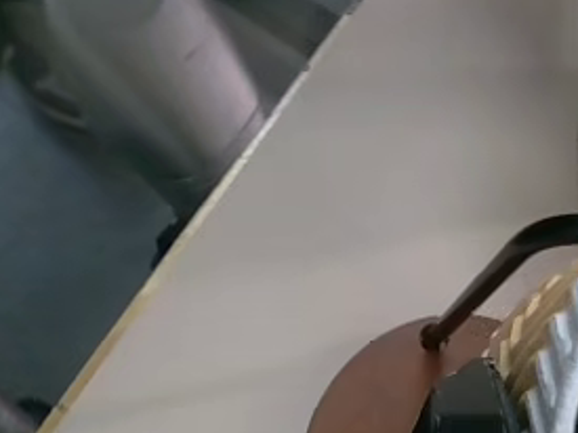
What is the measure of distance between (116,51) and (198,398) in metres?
0.23

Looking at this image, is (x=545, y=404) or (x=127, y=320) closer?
(x=545, y=404)

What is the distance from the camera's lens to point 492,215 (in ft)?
0.96

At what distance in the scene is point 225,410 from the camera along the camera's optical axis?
262mm

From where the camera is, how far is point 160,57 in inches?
17.99

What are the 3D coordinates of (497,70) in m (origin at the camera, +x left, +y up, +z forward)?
(-0.079, 0.055, 0.313)

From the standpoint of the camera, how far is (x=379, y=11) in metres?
0.32

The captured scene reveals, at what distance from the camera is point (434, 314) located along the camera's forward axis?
0.909ft

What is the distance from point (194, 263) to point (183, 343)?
2.7 centimetres

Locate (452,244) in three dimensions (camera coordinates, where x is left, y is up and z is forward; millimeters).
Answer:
(-57, -10, 286)

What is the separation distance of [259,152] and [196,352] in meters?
0.07

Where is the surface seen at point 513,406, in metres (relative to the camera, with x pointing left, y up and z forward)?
(-0.021, -0.018, 0.075)

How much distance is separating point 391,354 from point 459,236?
5.1 cm

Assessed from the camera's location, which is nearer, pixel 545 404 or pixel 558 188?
pixel 545 404

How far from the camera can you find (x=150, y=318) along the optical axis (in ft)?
0.89

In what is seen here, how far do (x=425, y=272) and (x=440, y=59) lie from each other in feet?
0.28

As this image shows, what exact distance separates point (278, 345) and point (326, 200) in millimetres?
53

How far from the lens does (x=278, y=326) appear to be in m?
0.27

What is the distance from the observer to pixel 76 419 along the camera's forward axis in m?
0.26

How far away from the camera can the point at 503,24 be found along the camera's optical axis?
0.32 metres
